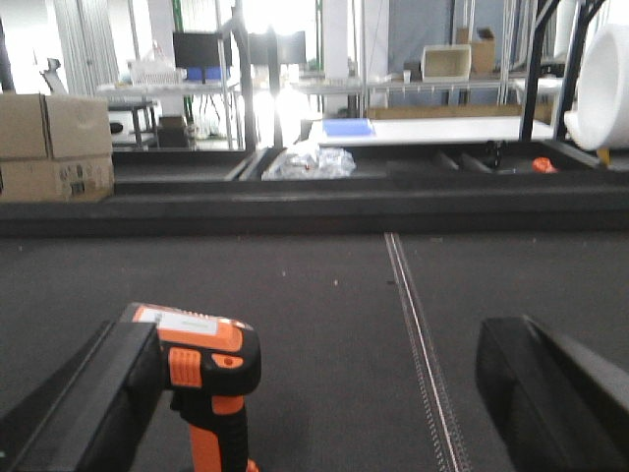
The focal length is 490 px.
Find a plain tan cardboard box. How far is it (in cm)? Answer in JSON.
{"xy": [42, 127], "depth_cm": 96.9}
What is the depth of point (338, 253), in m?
0.895
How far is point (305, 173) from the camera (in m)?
1.641
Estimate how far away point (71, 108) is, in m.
1.065
